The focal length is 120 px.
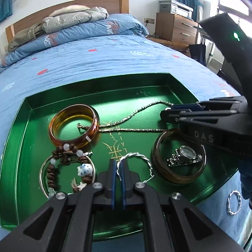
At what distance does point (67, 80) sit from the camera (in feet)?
0.842

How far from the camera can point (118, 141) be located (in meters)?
0.149

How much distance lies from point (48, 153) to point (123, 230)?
0.427 feet

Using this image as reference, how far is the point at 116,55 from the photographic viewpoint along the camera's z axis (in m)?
0.392

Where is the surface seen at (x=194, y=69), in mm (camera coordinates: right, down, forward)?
(268, -223, 373)

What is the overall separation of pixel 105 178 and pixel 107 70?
0.283m

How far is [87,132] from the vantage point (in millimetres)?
135

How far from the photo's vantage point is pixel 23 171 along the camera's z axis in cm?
10.8

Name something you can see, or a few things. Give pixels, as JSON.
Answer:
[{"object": "small twisted silver ring", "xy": [234, 201]}, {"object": "twisted silver hoop", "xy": [139, 155]}, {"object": "amber bangle", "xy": [73, 143]}, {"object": "bead bracelet", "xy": [50, 174]}, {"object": "brown bangle", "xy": [158, 169]}, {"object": "chain necklace", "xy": [131, 116]}]

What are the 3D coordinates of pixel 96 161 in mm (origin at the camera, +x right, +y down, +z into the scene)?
(-34, 41, 130)

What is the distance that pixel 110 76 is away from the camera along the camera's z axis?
197 millimetres

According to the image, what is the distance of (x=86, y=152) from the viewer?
0.136 meters

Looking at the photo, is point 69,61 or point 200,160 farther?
point 69,61

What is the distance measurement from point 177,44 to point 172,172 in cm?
172.0

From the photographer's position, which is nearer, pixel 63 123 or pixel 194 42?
pixel 63 123

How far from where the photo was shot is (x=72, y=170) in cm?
12.0

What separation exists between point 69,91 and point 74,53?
381 mm

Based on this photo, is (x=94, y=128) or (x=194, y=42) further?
(x=194, y=42)
